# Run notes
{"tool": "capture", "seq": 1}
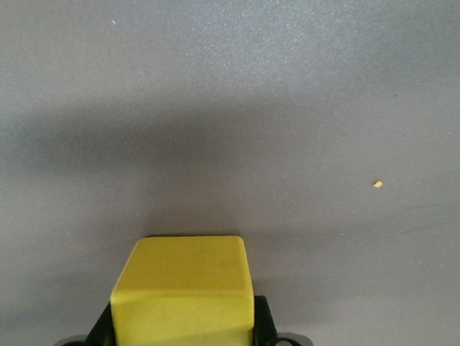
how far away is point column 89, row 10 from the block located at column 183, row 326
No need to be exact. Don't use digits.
five inches
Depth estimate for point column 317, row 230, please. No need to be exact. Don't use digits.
seven inches
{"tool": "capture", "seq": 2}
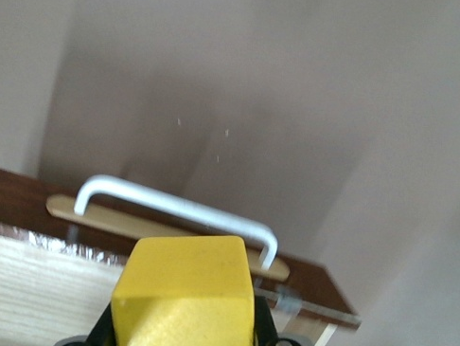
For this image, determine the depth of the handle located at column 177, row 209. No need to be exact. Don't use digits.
eleven inches
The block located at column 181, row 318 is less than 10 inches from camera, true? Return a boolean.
true
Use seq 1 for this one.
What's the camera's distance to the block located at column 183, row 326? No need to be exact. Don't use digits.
five inches
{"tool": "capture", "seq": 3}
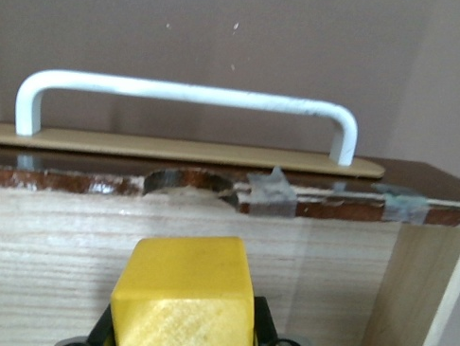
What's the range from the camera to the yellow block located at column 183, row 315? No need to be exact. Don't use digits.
five inches
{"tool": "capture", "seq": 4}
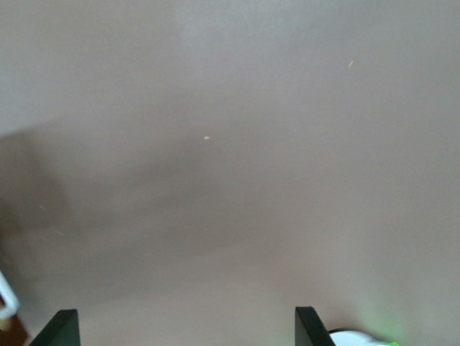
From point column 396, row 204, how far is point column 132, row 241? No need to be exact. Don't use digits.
eighteen inches
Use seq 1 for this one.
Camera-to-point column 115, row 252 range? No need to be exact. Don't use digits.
seven inches
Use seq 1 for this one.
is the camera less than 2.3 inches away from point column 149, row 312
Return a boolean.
false
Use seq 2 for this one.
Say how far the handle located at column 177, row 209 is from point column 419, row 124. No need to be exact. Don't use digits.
thirteen inches
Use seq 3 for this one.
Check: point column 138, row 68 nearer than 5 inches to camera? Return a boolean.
false
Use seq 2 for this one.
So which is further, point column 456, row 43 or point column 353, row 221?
point column 353, row 221
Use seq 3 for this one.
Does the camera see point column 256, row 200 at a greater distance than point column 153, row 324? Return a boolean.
true
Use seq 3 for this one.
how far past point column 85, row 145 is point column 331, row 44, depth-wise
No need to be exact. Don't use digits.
six inches
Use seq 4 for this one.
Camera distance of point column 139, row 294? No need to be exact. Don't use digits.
twenty-seven inches
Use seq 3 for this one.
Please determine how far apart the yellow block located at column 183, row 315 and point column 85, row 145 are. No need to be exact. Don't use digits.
three inches
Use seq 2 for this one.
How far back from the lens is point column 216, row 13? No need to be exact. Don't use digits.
fourteen inches
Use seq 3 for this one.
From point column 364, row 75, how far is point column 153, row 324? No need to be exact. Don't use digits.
eleven inches
